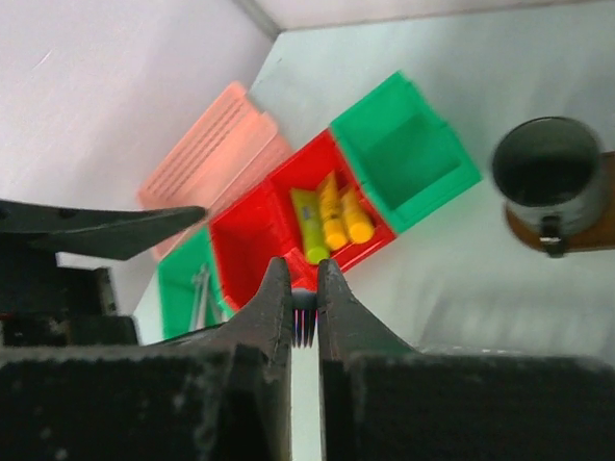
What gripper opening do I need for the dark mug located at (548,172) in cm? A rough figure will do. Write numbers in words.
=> nine centimetres
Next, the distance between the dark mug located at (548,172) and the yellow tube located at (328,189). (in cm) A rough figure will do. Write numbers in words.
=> twenty-eight centimetres
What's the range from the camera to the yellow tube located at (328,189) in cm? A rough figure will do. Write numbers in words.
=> sixty-four centimetres
